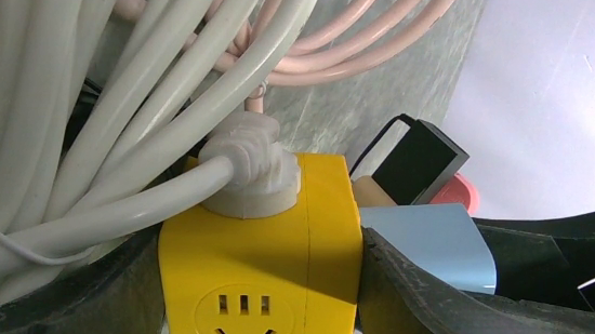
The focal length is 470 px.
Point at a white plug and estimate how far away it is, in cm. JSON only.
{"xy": [254, 171], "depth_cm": 12.5}
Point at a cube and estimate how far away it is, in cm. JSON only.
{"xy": [260, 275], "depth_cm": 13.2}
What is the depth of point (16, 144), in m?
0.09
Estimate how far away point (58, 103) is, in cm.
9.1
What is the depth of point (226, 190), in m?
0.13
